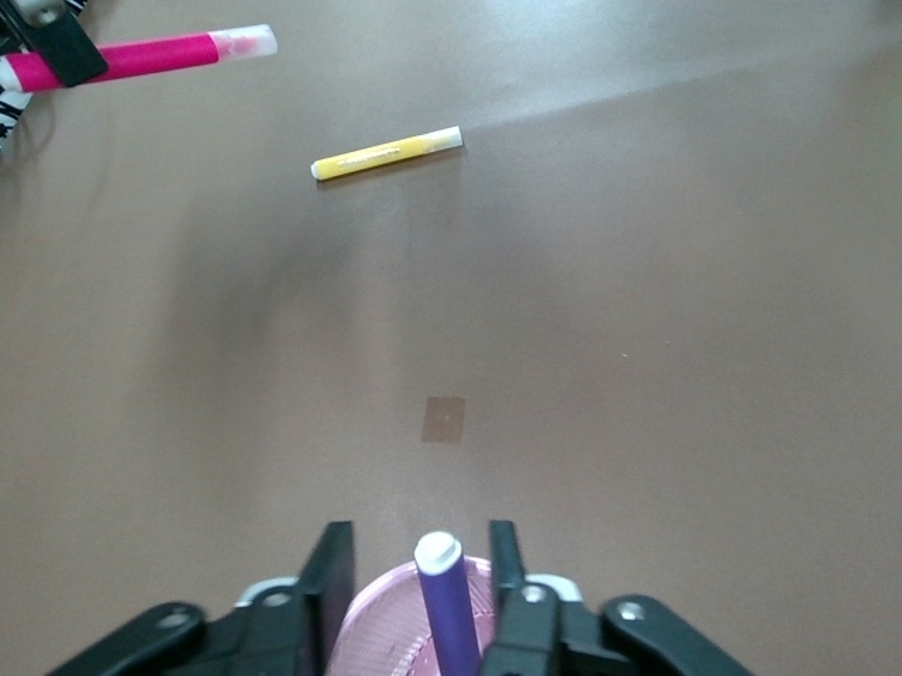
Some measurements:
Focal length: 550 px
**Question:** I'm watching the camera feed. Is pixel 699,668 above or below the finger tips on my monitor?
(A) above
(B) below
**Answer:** B

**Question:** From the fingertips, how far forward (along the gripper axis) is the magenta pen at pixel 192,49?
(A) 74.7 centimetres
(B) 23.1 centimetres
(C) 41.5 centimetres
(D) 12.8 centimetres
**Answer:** B

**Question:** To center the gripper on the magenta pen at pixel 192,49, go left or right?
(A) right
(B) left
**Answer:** B

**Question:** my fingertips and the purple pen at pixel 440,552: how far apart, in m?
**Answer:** 0.007 metres

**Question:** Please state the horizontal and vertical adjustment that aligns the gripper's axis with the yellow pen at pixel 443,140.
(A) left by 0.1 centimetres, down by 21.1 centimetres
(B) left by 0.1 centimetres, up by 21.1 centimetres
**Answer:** B

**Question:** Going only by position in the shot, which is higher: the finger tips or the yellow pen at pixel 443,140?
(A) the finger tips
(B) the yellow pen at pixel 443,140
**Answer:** B

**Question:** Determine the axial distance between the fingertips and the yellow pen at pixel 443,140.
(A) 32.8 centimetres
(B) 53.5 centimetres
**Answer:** A

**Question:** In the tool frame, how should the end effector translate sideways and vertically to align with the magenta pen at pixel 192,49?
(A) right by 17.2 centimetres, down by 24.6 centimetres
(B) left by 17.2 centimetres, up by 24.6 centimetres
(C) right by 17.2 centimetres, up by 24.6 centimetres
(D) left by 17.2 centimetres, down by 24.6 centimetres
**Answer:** B

